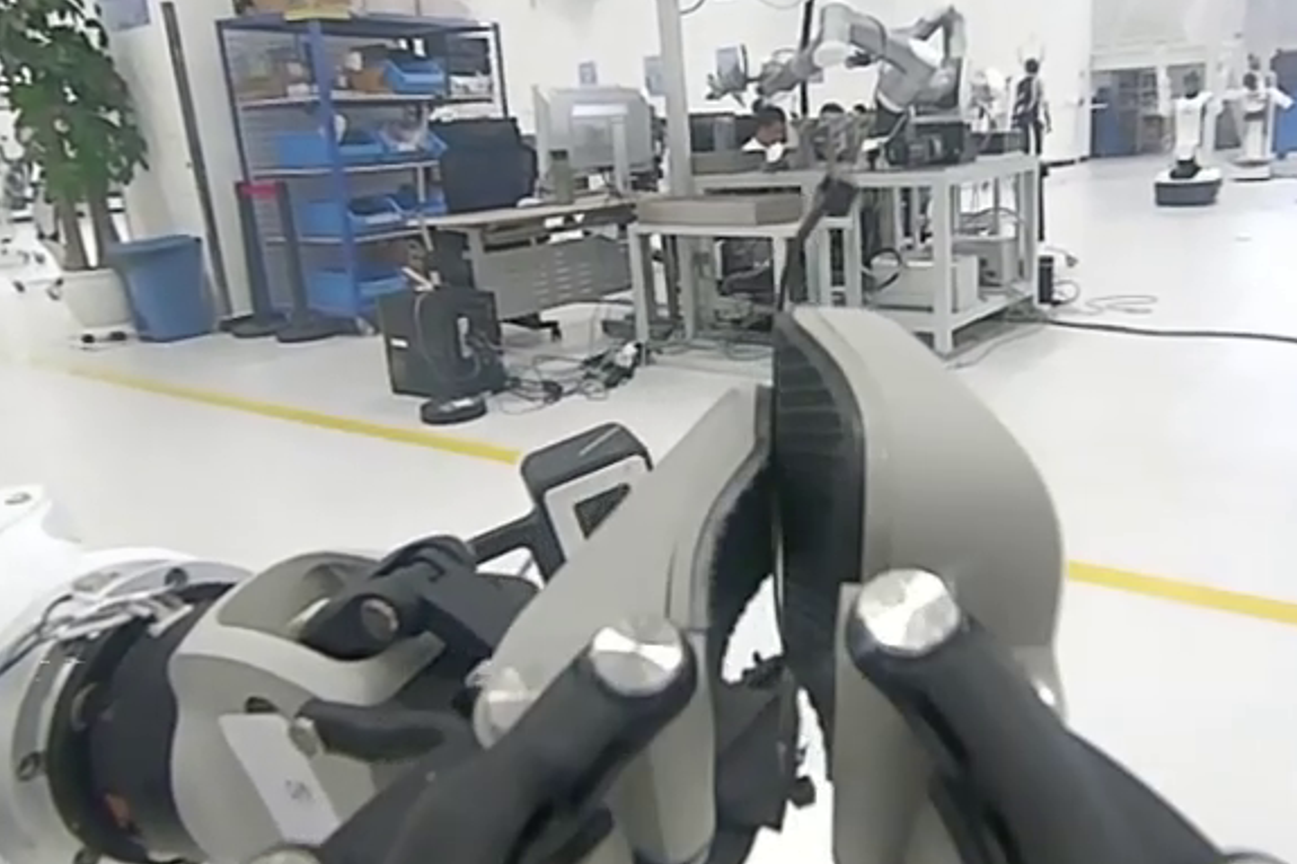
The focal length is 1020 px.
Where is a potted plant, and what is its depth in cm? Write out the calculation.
Pixel: (64, 86)
Opposite edges: (32, 161), (138, 122)
Size in pixels = √((138 − 32)² + (161 − 122)²) = 113 px
Real size ≈ 47.0 cm
Distance from the camera = focal length × real size / size in pixels = 1020 × 47.0 / 113 = 424.2 cm
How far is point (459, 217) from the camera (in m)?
3.81
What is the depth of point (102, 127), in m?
4.25
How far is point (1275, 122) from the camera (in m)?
6.37
